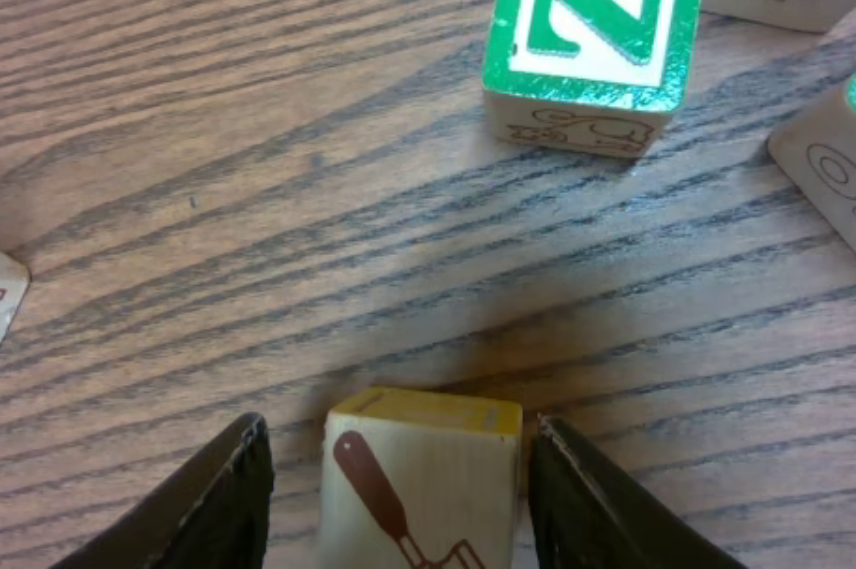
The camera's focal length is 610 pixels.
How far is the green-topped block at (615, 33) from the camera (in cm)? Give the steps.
Physical span ≈ 2.9 cm
Edges: (496, 14), (692, 46)
Apparent span = √((692 − 496)² + (46 − 14)²) = 199 px
Distance = focal length × physical span / apparent span = 610 × 2.9 / 199 = 8.9 cm
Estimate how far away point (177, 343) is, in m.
0.134
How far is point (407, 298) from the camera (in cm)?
12.4
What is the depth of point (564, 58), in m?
0.092
